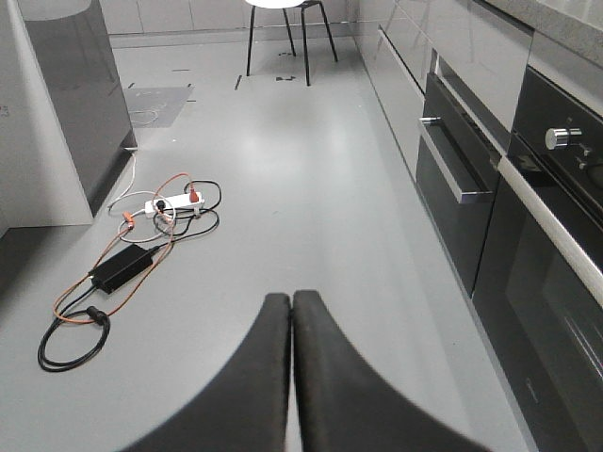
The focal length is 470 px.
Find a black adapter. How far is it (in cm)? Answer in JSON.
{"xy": [133, 259], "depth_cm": 147.9}
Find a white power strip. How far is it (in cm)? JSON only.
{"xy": [181, 201], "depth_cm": 178.5}
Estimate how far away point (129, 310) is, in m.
1.360
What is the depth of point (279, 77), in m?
3.038
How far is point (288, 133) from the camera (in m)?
2.334
